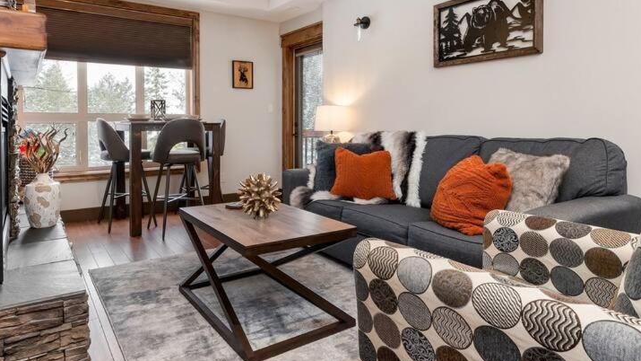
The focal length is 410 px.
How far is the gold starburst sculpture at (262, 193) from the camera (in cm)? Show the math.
Endpoints: (259, 172), (259, 218)
Physical size ≈ 24.3 cm
Size in pixels = 218 - 172 = 46 px
Distance = focal length * physical size / size in pixels = 410 * 24.3 / 46 = 216.6 cm
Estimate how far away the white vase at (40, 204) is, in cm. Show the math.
Endpoints: (42, 173), (42, 228)
Physical size ≈ 37.3 cm
Size in pixels = 228 - 173 = 55 px
Distance = focal length * physical size / size in pixels = 410 * 37.3 / 55 = 278.1 cm
